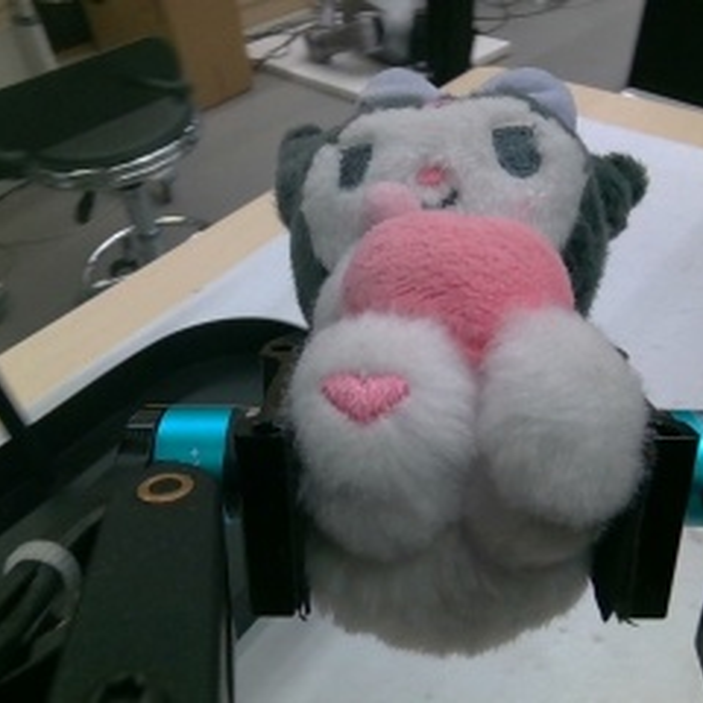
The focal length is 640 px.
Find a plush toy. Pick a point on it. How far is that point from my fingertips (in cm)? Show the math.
Where the fingertips would meet: pixel (433, 386), depth ≈ 11.2 cm
Plush toy: pixel (467, 405), depth ≈ 7.0 cm
Ahead = object depth − fingertip depth = 7.0 − 11.2 = -4.2 cm
Right of the fingertips ≈ 0.0 cm
Down from the fingertips ≈ 0.0 cm
Straight-line distance = √(ahead² + right² + down²) = √((-4.2)² + 0.0² + 0.0²) = 4.2 cm
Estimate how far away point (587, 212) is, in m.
0.091
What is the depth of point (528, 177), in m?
0.087
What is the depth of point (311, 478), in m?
0.074
